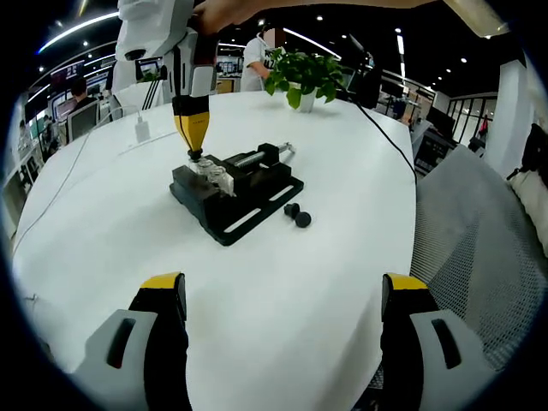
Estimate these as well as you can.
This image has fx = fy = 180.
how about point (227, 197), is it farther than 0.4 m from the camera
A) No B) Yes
A

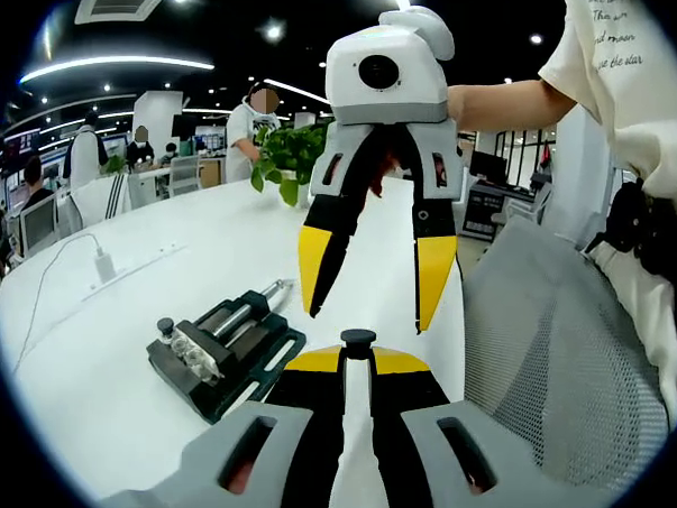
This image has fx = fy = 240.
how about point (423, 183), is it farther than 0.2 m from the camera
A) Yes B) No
B

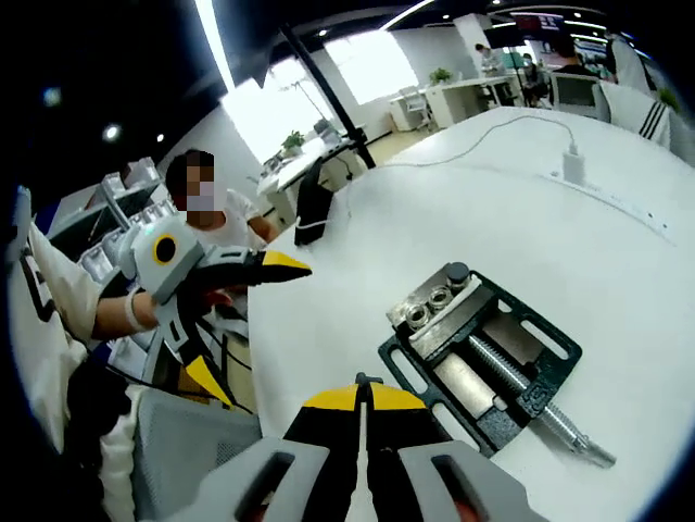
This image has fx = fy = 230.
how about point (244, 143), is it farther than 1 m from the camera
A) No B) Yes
B

